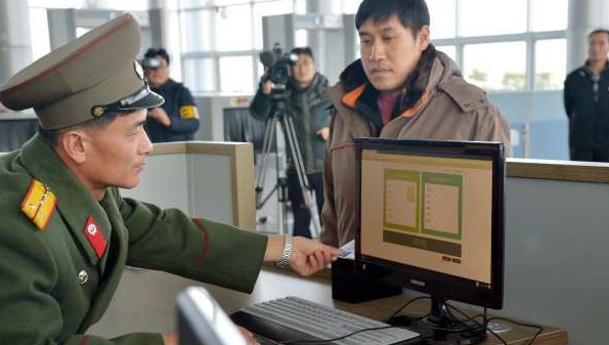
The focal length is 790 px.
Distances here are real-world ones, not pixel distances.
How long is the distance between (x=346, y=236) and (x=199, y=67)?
36.3 feet

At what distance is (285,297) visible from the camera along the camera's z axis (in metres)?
1.67

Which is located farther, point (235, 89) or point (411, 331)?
point (235, 89)

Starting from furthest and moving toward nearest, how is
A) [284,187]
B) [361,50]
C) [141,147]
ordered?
1. [284,187]
2. [361,50]
3. [141,147]

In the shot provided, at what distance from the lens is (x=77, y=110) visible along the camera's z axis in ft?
4.07

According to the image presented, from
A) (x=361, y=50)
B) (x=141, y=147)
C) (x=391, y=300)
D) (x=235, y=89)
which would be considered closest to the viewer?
(x=141, y=147)

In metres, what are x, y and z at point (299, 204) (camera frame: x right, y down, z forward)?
(-0.03, 0.19, 4.70)

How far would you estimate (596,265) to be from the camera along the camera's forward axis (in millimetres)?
1391

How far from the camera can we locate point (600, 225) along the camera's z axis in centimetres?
138

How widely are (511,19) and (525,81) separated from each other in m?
0.65

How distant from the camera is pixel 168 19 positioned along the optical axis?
1285 centimetres

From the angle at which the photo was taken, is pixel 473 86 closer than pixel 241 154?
Yes

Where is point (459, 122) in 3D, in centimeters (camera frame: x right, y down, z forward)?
(34, -11, 176)

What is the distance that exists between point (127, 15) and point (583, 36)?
21.4 feet

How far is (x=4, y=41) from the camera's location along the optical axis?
29.1 ft

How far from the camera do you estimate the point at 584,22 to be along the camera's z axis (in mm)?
7067

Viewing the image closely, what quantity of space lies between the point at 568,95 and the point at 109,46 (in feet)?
15.4

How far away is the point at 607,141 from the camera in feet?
17.6

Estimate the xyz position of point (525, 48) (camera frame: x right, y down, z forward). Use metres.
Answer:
(2.25, -1.26, 8.02)

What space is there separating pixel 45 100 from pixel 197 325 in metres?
0.90

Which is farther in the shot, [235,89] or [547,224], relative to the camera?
[235,89]

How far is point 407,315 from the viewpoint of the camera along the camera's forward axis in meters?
1.50

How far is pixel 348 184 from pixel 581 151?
3.99 m
